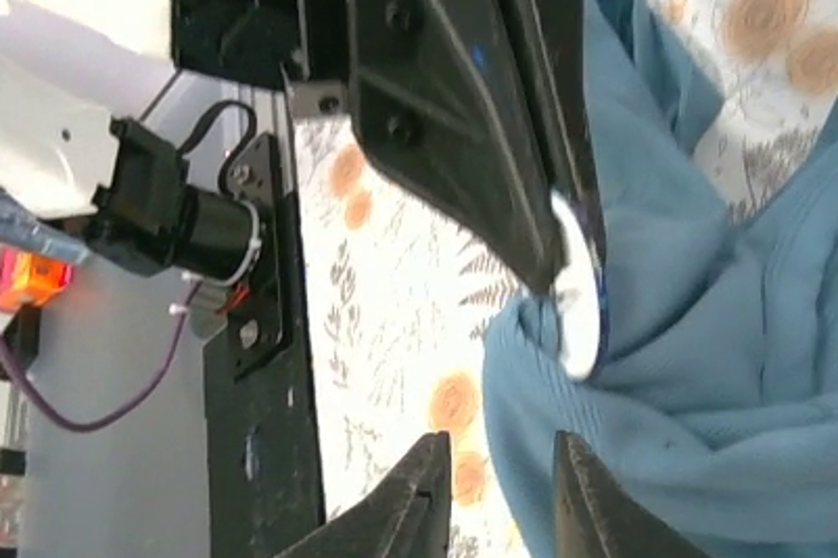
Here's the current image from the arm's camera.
Input: Align with the cloth seen at (724,408): left or right? Tell me briefly.
Output: Hmm, right.
Input: Forward gap along the gripper's pointing direction between gripper tips and the cloth seen at (724,408) (cm)? Tell me briefly.
Output: Approx. 8.0cm.
